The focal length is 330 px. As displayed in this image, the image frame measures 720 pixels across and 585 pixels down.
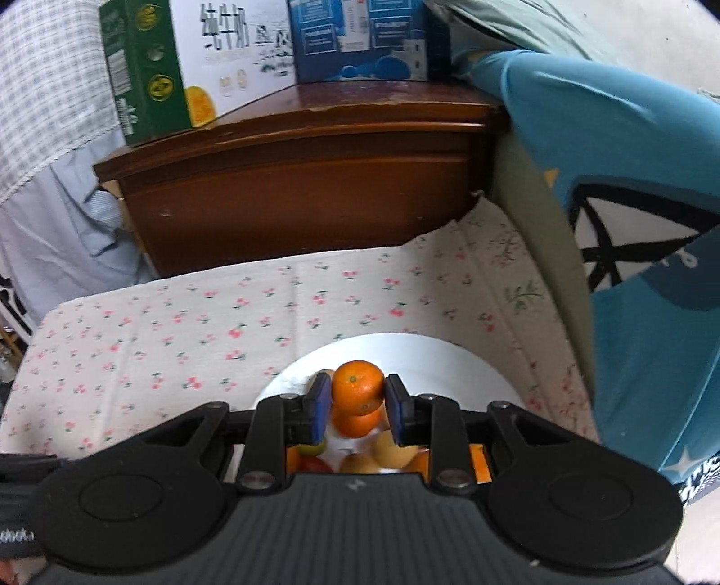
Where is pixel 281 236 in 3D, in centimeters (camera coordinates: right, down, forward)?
(-8.7, -7.9, 38.9)

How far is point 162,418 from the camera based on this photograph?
0.239m

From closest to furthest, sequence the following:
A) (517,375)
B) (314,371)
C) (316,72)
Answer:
(517,375)
(314,371)
(316,72)

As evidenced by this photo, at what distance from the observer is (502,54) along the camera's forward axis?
257 millimetres

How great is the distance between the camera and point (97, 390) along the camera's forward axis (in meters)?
0.259

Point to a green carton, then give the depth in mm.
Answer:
[144,76], 238 mm

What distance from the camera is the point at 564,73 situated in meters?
0.149

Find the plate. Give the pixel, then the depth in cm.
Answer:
[441,360], 25.0 cm

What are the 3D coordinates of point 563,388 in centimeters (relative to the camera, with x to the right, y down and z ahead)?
(12.6, 5.1, 17.1)

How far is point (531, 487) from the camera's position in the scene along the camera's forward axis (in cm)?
5.0

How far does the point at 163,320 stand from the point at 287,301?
0.142 m

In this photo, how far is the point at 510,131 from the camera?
26.0 centimetres

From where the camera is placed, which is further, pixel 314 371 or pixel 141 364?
pixel 141 364

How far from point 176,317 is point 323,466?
231mm

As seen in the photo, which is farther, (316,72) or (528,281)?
(316,72)

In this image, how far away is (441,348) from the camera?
0.256m

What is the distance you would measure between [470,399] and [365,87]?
365 millimetres

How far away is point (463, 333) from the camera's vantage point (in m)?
0.272

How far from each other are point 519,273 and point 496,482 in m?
0.211
